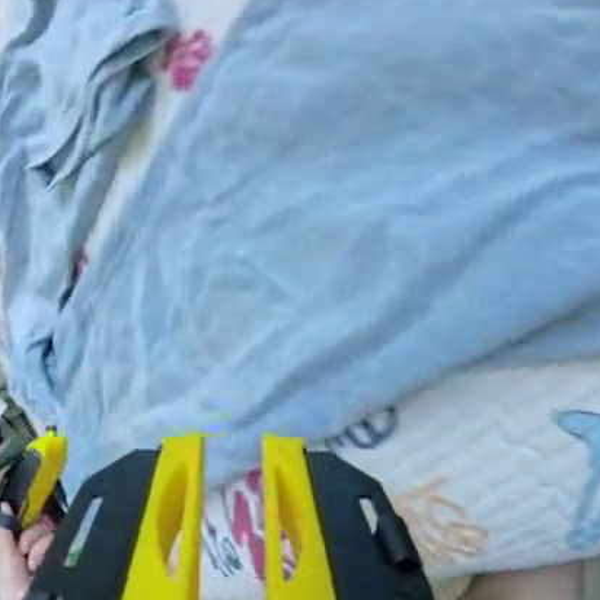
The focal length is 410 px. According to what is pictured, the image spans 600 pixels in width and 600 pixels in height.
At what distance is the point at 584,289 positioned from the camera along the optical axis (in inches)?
5.99

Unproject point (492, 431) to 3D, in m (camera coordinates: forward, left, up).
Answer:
(0.191, -0.099, -0.059)

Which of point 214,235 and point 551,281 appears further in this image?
point 214,235

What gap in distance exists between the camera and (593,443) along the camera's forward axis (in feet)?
0.523

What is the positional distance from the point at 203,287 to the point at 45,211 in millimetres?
253

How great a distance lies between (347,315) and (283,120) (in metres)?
0.111

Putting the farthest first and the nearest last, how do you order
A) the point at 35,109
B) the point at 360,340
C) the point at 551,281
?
the point at 35,109
the point at 360,340
the point at 551,281

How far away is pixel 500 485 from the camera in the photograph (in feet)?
0.628

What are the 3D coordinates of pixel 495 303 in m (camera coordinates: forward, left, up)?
(0.180, -0.087, 0.003)

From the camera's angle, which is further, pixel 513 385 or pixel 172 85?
pixel 172 85

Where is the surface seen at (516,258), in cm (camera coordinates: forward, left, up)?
(17.1, -9.2, 2.3)

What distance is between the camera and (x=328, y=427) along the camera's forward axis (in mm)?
251

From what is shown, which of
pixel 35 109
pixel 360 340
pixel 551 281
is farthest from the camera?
pixel 35 109

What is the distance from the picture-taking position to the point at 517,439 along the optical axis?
0.183m

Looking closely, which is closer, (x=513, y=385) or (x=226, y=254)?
(x=513, y=385)

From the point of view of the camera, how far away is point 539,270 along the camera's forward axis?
16.5 cm

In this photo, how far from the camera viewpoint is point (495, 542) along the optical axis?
0.652 feet

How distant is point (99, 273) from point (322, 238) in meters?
0.240

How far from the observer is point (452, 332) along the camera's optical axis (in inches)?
7.69

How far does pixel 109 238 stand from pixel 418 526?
0.328 metres

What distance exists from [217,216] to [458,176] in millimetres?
150

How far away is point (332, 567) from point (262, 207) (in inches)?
8.24

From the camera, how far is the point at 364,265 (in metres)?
0.217
